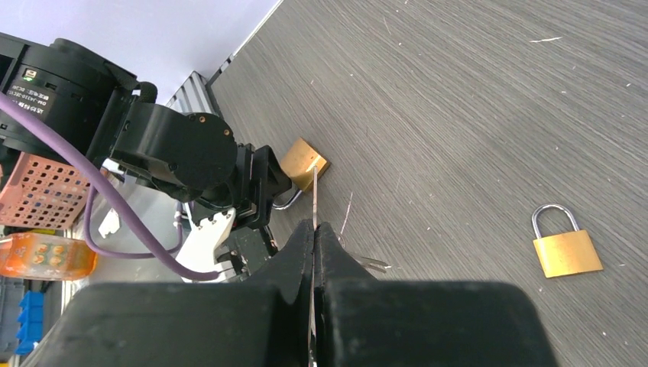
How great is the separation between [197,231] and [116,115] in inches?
5.34

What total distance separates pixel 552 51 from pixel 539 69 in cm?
2.0

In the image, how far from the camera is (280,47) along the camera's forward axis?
56.7cm

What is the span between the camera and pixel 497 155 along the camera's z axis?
1.024 feet

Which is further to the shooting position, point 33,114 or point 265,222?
point 265,222

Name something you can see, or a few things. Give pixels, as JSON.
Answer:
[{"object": "ring", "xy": [341, 239]}, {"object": "key", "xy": [314, 191]}]

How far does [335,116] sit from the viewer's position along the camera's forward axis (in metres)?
0.445

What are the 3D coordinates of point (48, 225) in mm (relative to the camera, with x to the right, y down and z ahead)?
(-684, 96, 823)

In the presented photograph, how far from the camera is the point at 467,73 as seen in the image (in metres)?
0.354

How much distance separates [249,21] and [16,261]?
65.2 cm

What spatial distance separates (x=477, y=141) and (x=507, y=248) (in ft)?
0.348

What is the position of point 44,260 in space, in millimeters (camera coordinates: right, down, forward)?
(-537, 142, 638)

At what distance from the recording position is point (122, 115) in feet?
0.804

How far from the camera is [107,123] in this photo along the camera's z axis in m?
0.240

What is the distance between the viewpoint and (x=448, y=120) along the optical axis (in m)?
0.350

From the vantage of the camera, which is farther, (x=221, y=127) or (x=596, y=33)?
(x=596, y=33)

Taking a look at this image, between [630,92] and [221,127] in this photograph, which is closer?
[221,127]

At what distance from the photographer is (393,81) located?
40.7 centimetres
